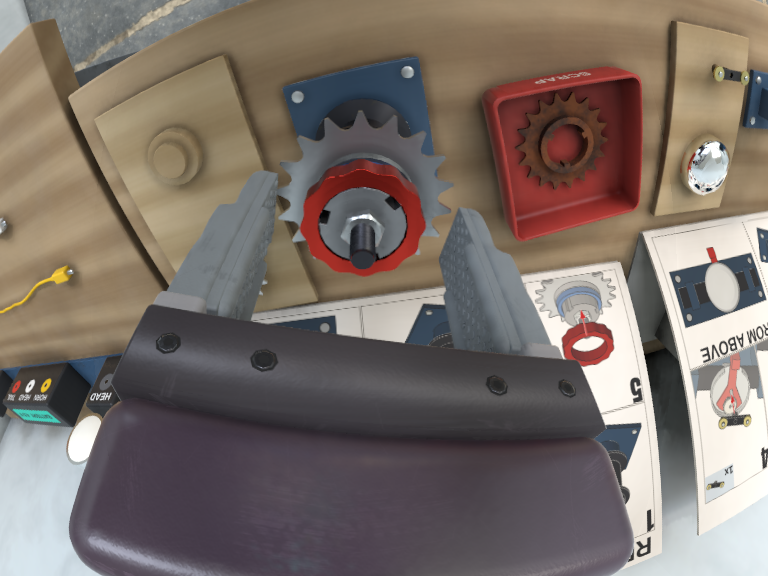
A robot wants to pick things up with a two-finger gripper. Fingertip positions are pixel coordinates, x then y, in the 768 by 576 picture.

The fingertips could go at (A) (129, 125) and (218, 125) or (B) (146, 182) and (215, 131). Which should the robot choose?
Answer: B

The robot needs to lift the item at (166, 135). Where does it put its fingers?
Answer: [[149, 124], [202, 186]]

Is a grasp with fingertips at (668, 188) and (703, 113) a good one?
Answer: No

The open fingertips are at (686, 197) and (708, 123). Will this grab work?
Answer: Yes

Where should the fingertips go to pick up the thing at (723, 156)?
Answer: [[683, 197], [719, 126]]

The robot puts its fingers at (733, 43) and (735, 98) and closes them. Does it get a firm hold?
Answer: Yes

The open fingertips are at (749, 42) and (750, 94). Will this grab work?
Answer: No

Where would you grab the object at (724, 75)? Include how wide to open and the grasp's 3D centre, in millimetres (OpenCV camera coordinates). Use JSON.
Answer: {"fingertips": [[717, 87], [720, 52]], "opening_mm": 31, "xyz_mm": [273, -178, 178]}

